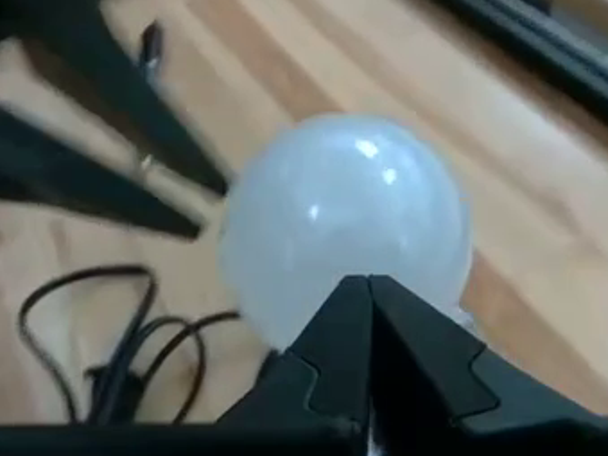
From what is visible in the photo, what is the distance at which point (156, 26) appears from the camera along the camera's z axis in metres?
0.418

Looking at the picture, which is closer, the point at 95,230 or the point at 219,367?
the point at 219,367

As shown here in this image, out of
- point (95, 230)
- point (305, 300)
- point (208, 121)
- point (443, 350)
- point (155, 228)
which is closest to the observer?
point (443, 350)

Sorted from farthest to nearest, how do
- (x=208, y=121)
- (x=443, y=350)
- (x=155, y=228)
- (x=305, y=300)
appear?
(x=208, y=121)
(x=155, y=228)
(x=305, y=300)
(x=443, y=350)

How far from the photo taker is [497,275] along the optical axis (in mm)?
264

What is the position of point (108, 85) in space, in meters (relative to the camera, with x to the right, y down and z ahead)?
(-0.044, -0.032, 0.134)

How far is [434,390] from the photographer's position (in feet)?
0.220

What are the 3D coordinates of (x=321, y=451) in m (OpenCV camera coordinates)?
(0.001, 0.013, 0.035)

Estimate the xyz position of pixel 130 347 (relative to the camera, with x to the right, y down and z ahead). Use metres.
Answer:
(-0.079, 0.054, 0.273)

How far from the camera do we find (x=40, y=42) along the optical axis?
0.424ft

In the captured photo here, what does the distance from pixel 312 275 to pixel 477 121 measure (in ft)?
0.768

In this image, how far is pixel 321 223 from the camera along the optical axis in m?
0.117

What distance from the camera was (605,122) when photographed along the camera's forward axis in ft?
0.989

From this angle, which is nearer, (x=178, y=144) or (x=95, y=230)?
(x=178, y=144)

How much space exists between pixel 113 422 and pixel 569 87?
0.283 m

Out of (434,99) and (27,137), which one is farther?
(434,99)

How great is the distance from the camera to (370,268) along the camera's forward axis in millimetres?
116

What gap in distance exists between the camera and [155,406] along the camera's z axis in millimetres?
257

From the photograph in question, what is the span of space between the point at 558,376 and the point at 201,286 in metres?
0.165

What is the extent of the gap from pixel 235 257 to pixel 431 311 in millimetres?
51

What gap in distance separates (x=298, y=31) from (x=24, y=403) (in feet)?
0.904

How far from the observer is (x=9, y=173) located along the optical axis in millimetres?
124

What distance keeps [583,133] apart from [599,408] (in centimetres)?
14.7
